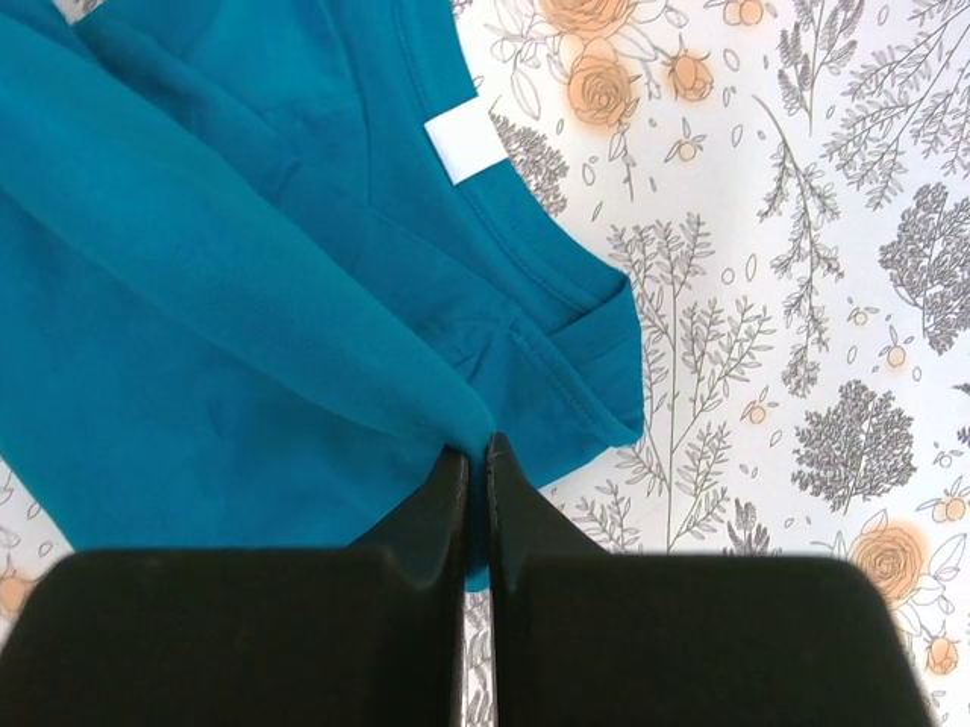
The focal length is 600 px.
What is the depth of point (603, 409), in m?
0.237
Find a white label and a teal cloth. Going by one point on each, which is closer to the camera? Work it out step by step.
White label: at (463, 135), depth ≈ 22.9 cm
Teal cloth: at (261, 306), depth ≈ 13.4 cm
Depths: 13.4 < 22.9
Closer: teal cloth
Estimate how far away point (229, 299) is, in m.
0.133
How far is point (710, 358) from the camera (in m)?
0.255
